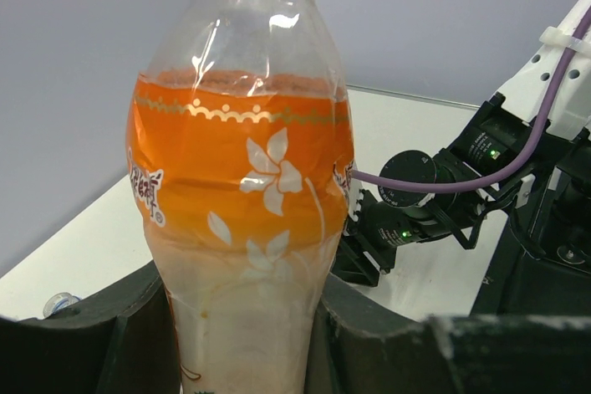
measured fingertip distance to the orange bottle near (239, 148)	0.09 m
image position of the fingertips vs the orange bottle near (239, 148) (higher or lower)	lower
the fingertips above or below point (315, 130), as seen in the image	below
